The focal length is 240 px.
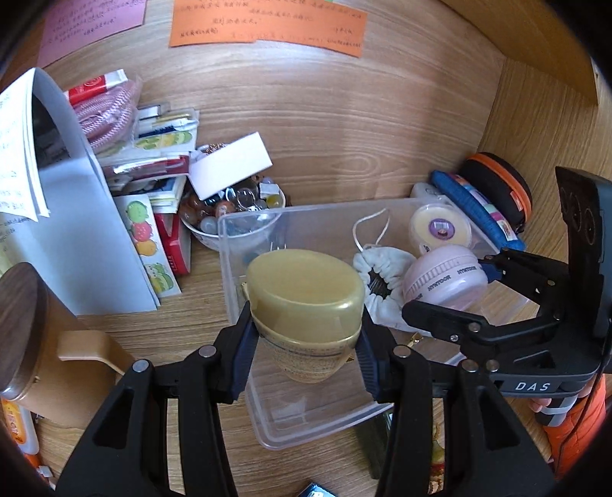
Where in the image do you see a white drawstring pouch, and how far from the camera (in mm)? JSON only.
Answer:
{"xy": [378, 267], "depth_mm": 179}

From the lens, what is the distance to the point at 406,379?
61 mm

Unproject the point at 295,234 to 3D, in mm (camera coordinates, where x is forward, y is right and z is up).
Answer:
(223, -10, 12)

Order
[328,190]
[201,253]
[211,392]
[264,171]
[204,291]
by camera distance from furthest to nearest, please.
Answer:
[328,190]
[264,171]
[201,253]
[204,291]
[211,392]

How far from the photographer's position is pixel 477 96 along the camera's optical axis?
0.883ft

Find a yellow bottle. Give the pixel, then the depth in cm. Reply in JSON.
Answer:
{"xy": [306, 290], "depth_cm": 10.3}

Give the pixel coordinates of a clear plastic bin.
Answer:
(382, 213)

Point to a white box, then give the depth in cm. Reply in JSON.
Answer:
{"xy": [229, 168], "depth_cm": 18.6}

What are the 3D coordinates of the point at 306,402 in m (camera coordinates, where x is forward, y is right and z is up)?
(0.149, 0.001, -0.116)

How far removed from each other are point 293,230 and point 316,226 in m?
0.02

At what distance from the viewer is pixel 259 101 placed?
0.21 meters

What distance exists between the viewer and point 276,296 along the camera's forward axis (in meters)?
0.10

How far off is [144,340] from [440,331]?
0.23 m

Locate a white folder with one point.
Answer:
(77, 213)

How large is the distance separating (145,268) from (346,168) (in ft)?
0.90

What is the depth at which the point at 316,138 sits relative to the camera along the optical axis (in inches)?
10.51

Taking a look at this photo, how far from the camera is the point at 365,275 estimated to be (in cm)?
18.1

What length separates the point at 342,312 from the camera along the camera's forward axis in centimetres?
9.2

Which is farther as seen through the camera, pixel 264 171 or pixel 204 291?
pixel 264 171

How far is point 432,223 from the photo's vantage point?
0.21 meters

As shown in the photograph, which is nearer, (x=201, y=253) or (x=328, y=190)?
(x=201, y=253)

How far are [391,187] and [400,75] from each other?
0.19 meters
